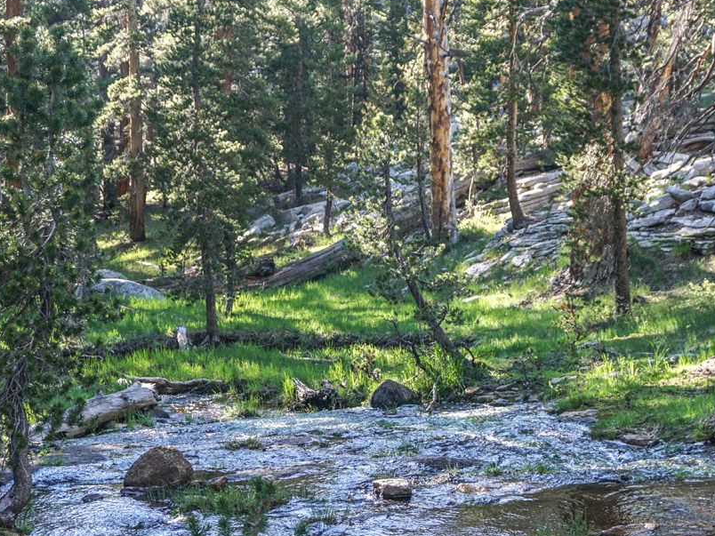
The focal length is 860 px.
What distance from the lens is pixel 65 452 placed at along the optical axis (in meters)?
9.66

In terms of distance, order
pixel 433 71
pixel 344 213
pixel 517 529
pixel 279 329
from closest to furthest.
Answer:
pixel 517 529 < pixel 344 213 < pixel 279 329 < pixel 433 71

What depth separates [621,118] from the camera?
14.1 metres

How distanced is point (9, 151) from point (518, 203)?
823 inches

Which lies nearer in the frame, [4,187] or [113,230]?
[4,187]

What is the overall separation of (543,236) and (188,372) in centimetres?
1184

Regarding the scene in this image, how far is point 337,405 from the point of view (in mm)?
12189

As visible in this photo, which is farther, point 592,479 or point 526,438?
point 526,438

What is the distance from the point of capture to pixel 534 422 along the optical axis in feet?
32.4

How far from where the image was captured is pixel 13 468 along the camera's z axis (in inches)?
246

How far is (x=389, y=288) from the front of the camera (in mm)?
12287

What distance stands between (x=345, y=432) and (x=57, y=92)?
533cm

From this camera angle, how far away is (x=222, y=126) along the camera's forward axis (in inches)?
824

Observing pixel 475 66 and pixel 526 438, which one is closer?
pixel 526 438

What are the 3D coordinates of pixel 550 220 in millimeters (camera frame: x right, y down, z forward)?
(5325, -1299, 23731)

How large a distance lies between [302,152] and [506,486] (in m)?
31.9

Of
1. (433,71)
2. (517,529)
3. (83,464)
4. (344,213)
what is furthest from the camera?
(433,71)

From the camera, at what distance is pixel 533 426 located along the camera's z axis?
9.71 meters

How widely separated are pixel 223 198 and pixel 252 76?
18.9m

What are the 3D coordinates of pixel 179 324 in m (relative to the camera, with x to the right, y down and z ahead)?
(-3.49, 1.12, 16.97)

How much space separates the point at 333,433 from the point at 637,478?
3.86 m

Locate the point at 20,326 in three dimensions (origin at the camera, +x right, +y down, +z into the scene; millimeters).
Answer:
(-2288, 401, 5908)

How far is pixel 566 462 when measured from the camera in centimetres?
824
